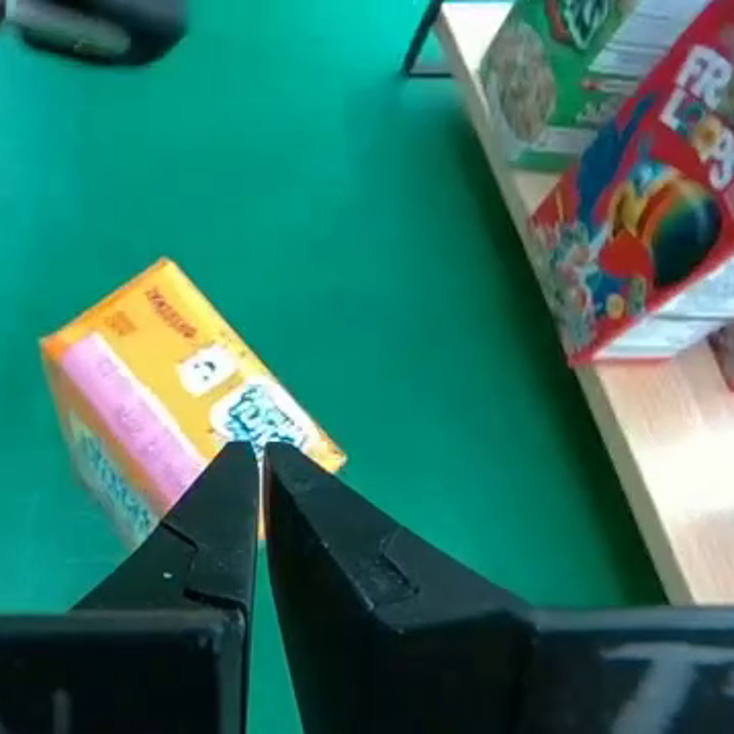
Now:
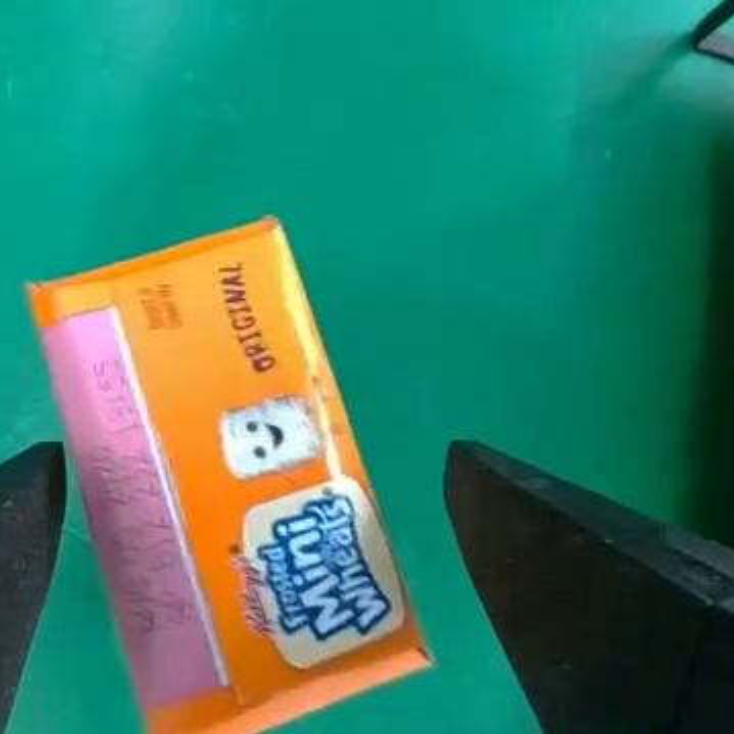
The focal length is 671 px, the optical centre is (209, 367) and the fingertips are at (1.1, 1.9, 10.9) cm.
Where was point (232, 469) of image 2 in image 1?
[193, 392]
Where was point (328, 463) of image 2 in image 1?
[243, 371]
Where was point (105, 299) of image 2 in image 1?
[87, 330]
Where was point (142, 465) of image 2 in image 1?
[142, 406]
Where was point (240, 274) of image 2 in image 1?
[157, 292]
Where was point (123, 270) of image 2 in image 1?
[90, 314]
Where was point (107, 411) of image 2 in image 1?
[112, 386]
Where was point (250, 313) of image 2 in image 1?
[172, 309]
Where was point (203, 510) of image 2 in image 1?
[187, 421]
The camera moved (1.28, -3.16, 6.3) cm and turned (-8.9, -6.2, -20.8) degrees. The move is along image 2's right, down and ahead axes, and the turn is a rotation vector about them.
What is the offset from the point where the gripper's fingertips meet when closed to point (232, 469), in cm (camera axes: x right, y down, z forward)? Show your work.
In image 1: (193, 392)
Lens distortion: small
Corrected for the turn = (193, 392) rotated by (8.9, 6.2, 20.8) degrees = (275, 295)
Disparity in y = 295 - 469 = -174 px
Pixels from centre = 295 - 367 = -72 px
Depth = (focal length * move down - pixels from centre * move ahead) / disparity = (671 * (-3.16) - (-72) * 6.3) / (-174) = (-2120.36 - (-453.6)) / (-174) = -1666.76 / (-174) = 9.6 cm
Right of the camera = (x - centre x) * depth / focal length = (232 - 209) * 9.6 / 671 = 0.3 cm
Down from the camera = (y - centre y) * depth / focal length = (469 - 367) * 9.6 / 671 = 1.5 cm
From the fingertips = (right, down, depth) - fingertips = (0.3, 1.5, 9.6) - (1.1, 1.9, 10.9) = (-0.8, -0.4, -1.3) cm
Would the fingertips close on that exact spot? yes
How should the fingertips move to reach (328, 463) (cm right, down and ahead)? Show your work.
In image 1: (243, 371)
Lens distortion: small
Corrected for the turn = (243, 371) rotated by (8.9, 6.2, 20.8) degrees = (331, 293)
Disparity in y = 293 - 463 = -170 px
Pixels from centre = 293 - 367 = -74 px
Depth = (focal length * move down - pixels from centre * move ahead) / disparity = (671 * (-3.16) - (-74) * 6.3) / (-170) = (-2120.36 - (-466.2)) / (-170) = -1654.16 / (-170) = 9.7 cm
Right of the camera = (x - centre x) * depth / focal length = (328 - 209) * 9.7 / 671 = 1.7 cm
Down from the camera = (y - centre y) * depth / focal length = (463 - 367) * 9.7 / 671 = 1.4 cm
From the fingertips = (right, down, depth) - fingertips = (1.7, 1.4, 9.7) - (1.1, 1.9, 10.9) = (0.6, -0.5, -1.2) cm
Would the fingertips close on that exact spot? yes
